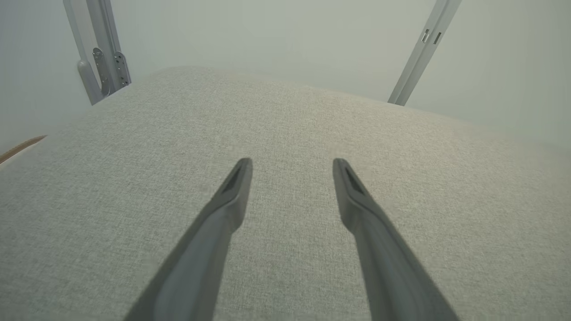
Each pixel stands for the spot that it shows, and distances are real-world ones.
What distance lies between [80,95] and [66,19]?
20.3cm

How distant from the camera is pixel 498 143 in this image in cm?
38.4

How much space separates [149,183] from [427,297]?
0.715 feet

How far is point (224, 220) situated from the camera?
3.00 inches

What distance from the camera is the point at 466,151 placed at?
1.078 feet

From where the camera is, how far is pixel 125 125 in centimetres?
25.6

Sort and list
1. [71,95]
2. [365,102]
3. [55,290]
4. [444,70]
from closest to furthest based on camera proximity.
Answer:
[55,290] → [365,102] → [71,95] → [444,70]

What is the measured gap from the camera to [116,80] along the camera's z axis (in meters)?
0.752

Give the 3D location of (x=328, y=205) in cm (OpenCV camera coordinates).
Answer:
(4.1, 5.1, 21.0)

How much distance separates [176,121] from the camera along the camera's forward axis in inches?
10.79

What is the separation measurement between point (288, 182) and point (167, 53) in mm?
736

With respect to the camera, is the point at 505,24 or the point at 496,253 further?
the point at 505,24

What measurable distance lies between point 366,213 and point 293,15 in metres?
0.703

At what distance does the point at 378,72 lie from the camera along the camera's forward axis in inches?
28.19

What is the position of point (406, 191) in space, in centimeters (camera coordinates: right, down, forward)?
(13.5, 4.3, 24.0)

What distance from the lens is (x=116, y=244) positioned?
15.6 cm

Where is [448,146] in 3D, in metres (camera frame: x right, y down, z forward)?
(0.253, -0.011, 0.331)

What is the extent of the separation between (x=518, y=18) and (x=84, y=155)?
41.42 inches

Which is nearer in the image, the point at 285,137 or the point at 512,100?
the point at 285,137

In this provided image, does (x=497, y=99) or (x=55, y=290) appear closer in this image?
(x=55, y=290)

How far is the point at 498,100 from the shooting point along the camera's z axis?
2.461 feet

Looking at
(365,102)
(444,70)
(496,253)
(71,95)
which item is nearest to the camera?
(496,253)

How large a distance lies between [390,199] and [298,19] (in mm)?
612
